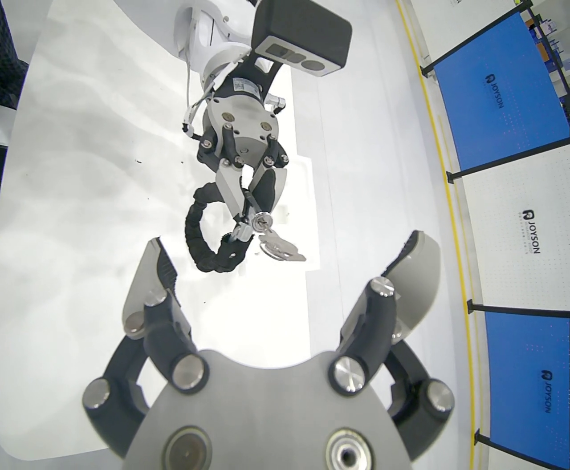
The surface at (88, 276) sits 1.2 ft from the camera.
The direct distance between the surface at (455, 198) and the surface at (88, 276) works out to 10.2 ft.
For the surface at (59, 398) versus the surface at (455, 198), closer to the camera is the surface at (59, 398).
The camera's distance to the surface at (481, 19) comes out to 6.0 ft.
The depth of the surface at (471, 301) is 7.3 ft.
